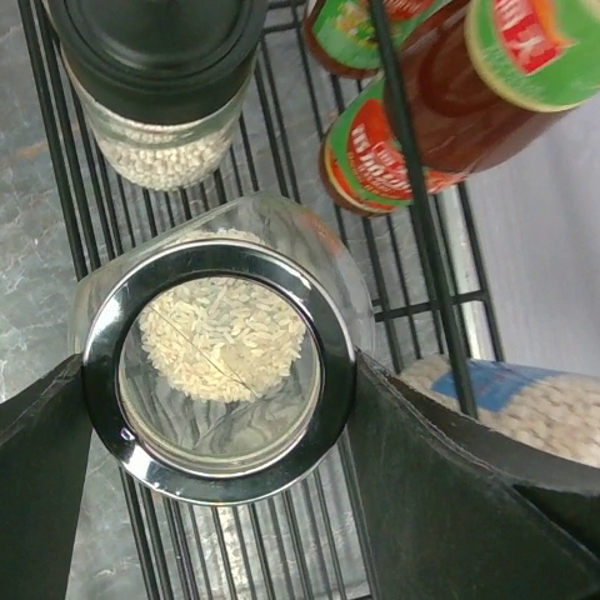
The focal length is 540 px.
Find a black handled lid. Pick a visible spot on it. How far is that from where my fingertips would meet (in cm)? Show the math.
Where the fingertips would meet: pixel (221, 363), depth ≈ 14.9 cm
Black handled lid: pixel (156, 53), depth ≈ 14.8 cm
Ahead = object depth − fingertip depth = 14.8 − 14.9 = -0.1 cm
Right of the fingertips ≈ -1.8 cm
Down from the fingertips ≈ -8.6 cm
Straight-line distance = √(ahead² + right² + down²) = √((-0.1)² + (-1.8)² + (-8.6)²) = 8.8 cm
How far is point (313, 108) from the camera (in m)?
0.40
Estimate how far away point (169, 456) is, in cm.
13.4
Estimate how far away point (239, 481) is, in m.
0.14
